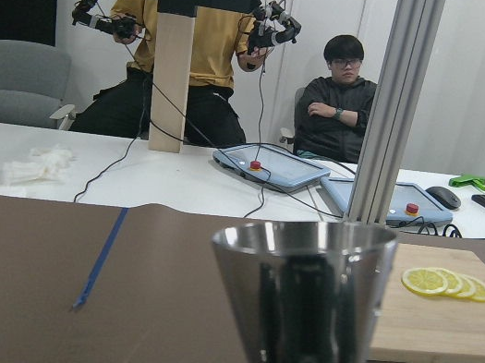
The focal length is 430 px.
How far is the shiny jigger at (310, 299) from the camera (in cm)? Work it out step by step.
Physical span ≈ 7.5 cm
Endpoints: (230, 299), (381, 299)
Span in pixels = 381 − 230 = 151 px
Distance = focal length × physical span / span in pixels = 430 × 7.5 / 151 = 21.4 cm
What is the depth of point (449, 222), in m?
1.056
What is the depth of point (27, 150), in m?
1.128
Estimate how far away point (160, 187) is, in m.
1.039
